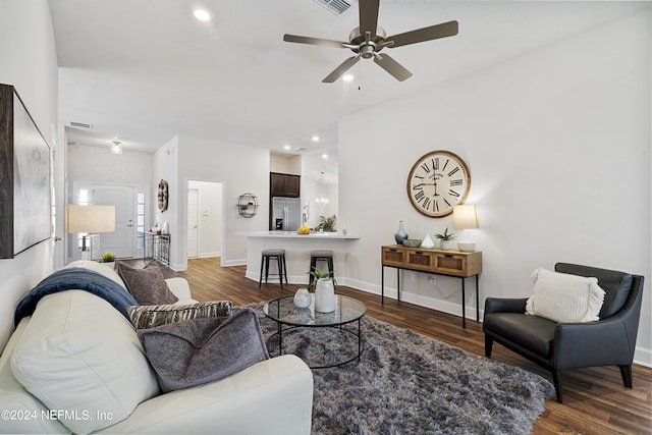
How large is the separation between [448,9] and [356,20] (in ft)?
2.54

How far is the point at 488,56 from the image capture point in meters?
3.15

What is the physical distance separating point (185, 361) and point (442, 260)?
293cm

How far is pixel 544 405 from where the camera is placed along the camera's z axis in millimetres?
1880

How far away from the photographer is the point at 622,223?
2539 mm

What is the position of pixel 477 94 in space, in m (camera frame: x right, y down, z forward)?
(1.79, -1.46, 3.47)

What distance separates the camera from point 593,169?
2684mm

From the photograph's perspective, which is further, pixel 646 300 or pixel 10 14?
pixel 646 300

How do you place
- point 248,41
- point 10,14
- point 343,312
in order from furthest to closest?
point 248,41 > point 343,312 > point 10,14

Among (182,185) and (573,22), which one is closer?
(573,22)

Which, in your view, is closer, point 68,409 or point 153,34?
point 68,409

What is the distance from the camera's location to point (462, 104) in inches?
142

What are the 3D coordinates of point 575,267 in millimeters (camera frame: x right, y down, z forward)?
(2128, 427, 2502)

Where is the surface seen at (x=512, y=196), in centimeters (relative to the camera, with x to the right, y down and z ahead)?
(203, -23, 319)

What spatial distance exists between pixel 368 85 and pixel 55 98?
137 inches

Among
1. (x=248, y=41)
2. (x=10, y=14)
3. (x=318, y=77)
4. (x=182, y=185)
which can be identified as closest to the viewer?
(x=10, y=14)

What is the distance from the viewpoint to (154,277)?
7.70 ft

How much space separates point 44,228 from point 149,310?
48.0 inches

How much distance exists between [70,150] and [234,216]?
447cm

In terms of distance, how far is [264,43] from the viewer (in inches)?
115

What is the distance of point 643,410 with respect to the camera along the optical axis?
188cm

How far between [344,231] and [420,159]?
5.65 feet

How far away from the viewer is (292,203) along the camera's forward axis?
834 centimetres
